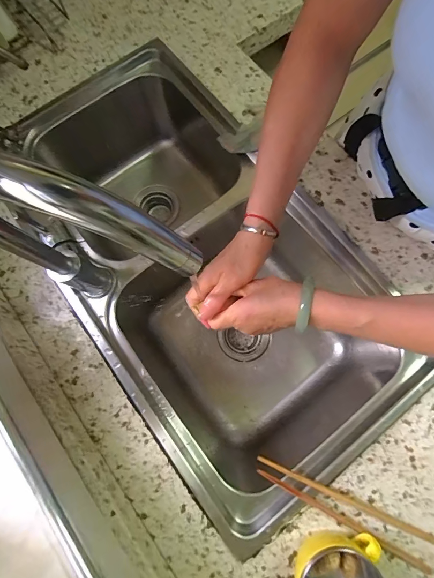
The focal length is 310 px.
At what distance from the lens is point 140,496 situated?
0.428m

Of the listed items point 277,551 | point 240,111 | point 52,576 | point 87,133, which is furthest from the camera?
point 87,133

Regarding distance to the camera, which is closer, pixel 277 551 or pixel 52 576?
pixel 52 576

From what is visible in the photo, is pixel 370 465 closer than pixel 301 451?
Yes

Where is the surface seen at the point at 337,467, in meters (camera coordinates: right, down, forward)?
(0.158, 0.232, 0.431)

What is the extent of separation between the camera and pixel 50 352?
1.523ft

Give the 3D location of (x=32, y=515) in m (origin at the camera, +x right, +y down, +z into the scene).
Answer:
(-0.188, 0.229, 0.335)

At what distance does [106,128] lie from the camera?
0.624 meters

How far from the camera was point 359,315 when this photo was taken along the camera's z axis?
32.3cm

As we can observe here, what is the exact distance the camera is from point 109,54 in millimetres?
577

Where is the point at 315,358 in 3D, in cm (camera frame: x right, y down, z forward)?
(19.8, 13.6, 64.8)

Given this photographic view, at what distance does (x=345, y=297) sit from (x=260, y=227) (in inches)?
4.72

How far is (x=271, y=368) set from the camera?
0.660 metres

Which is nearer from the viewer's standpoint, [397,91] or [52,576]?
[397,91]

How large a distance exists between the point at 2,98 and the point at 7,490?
2.045 feet

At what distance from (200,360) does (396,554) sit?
1.304 feet

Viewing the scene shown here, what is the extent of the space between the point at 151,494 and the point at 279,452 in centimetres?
25.3

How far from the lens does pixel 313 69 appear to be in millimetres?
295

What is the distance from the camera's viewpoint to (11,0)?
54.1 cm

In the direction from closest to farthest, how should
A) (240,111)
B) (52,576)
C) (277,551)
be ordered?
(52,576), (277,551), (240,111)

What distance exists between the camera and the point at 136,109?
0.635 meters

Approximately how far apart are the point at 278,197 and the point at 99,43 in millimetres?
527

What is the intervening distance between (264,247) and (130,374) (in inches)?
10.23
